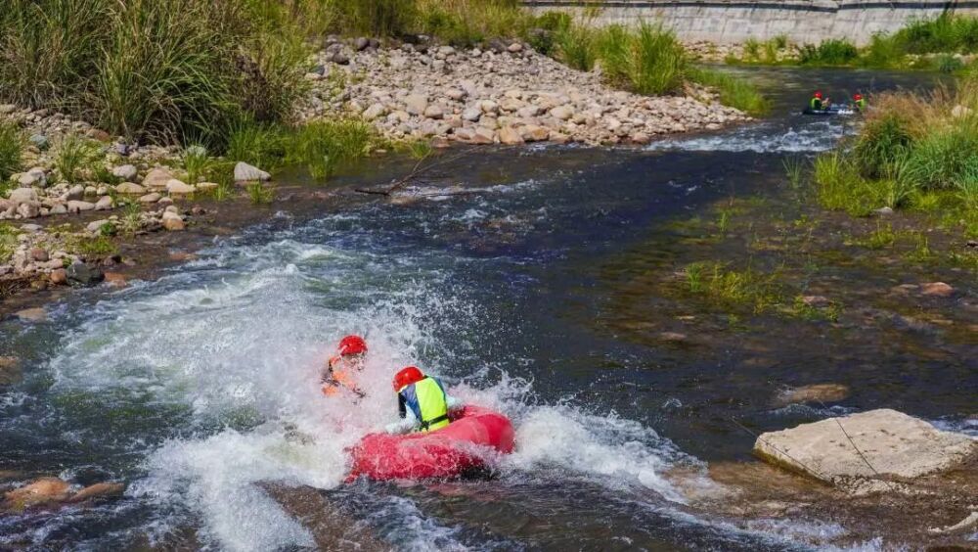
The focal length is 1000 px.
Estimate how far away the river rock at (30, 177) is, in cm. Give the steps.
Opposite edges: (16, 179), (46, 177)
True span: about 35.7 cm
Span in pixels = sqrt((46 - 16)^2 + (179 - 177)^2) = 30 px
Distance from the camera = focal length * true span / span in pixels = 1000 * 35.7 / 30 = 1190.0 cm
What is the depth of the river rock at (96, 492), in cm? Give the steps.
Opposite edges: (69, 497), (124, 486)
True span: about 31.6 cm
Span in pixels = sqrt((124 - 69)^2 + (497 - 486)^2) = 56 px
Distance from the camera = focal length * true span / span in pixels = 1000 * 31.6 / 56 = 564.3 cm
